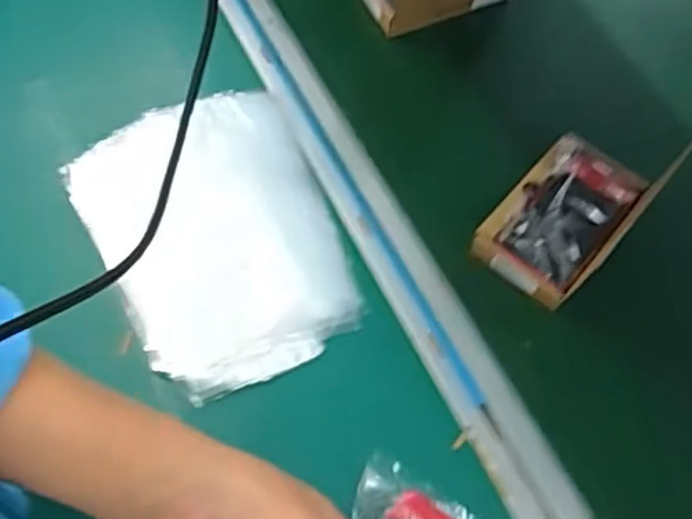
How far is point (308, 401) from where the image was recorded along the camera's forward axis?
0.533m

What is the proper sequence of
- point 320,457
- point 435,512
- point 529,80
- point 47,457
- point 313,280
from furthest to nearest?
1. point 529,80
2. point 313,280
3. point 320,457
4. point 435,512
5. point 47,457

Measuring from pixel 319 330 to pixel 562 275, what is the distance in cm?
18.6

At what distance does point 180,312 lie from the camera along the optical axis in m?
0.563

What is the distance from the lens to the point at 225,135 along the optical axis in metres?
0.637

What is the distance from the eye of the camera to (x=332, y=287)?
57.8 cm

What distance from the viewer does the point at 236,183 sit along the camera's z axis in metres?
0.616

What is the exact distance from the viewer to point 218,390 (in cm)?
53.4

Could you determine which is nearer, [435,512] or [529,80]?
[435,512]

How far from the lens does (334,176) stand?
25.18 inches

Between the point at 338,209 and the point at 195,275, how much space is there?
12.2cm

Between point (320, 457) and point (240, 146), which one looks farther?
point (240, 146)

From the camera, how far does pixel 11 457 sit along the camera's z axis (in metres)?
0.344

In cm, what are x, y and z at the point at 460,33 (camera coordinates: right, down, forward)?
(10.4, -20.4, 69.7)

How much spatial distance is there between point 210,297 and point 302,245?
8.0 centimetres

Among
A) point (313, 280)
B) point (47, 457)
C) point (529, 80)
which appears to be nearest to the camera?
point (47, 457)

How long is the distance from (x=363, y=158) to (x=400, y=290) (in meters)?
0.159

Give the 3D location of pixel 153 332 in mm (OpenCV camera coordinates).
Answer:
(-137, 52, 554)

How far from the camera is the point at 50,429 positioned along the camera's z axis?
34.8 cm

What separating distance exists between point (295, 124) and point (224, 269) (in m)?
0.149

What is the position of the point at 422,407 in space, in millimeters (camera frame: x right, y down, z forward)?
(53, 102, 535)

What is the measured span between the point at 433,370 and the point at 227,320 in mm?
152

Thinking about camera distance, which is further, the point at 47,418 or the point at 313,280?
the point at 313,280
